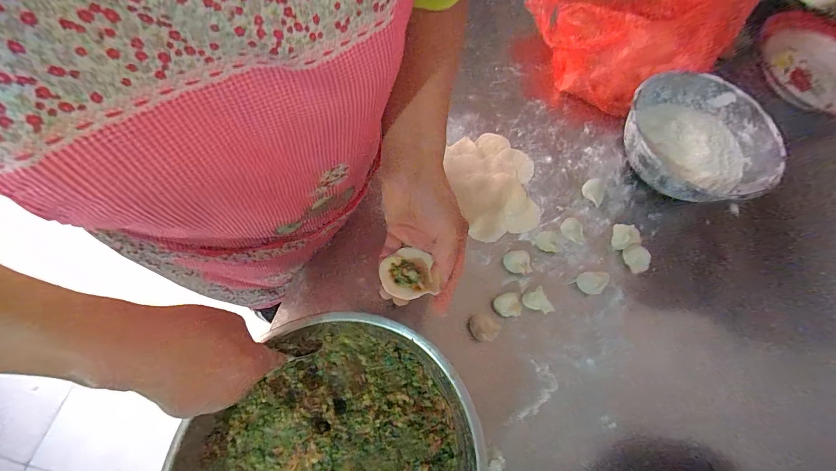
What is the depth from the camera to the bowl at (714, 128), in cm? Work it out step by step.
Edges: (622, 138), (783, 138)
Actual size across the line of sight ≈ 25.2 cm
Apparent size = 783 − 622 = 161 px
Focal length ≈ 350 px
Depth = focal length × actual size / apparent size = 350 × 25.2 / 161 = 54.8 cm
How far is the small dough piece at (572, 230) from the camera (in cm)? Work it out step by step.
Edges: (572, 217), (572, 241)
Actual size across the line of sight ≈ 3.7 cm
Apparent size = 241 − 217 = 24 px
Depth = focal length × actual size / apparent size = 350 × 3.7 / 24 = 54.0 cm
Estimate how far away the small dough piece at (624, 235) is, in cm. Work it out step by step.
Edges: (610, 240), (641, 240)
Actual size across the line of sight ≈ 4.6 cm
Apparent size = 641 − 610 = 31 px
Depth = focal length × actual size / apparent size = 350 × 4.6 / 31 = 51.9 cm
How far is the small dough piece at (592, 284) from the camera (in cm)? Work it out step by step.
Edges: (574, 280), (609, 280)
Actual size across the line of sight ≈ 5.0 cm
Apparent size = 609 − 574 = 35 px
Depth = focal length × actual size / apparent size = 350 × 5.0 / 35 = 50.0 cm
